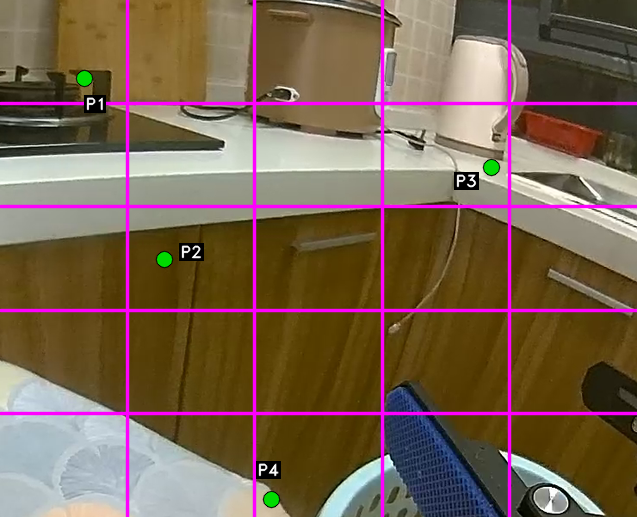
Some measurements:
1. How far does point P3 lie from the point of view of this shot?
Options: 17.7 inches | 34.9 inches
34.9 inches
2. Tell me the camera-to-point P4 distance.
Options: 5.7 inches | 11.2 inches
11.2 inches
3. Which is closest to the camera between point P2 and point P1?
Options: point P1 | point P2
point P2
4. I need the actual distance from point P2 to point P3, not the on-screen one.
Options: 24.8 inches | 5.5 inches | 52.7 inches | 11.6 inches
24.8 inches
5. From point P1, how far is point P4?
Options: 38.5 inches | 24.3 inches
24.3 inches
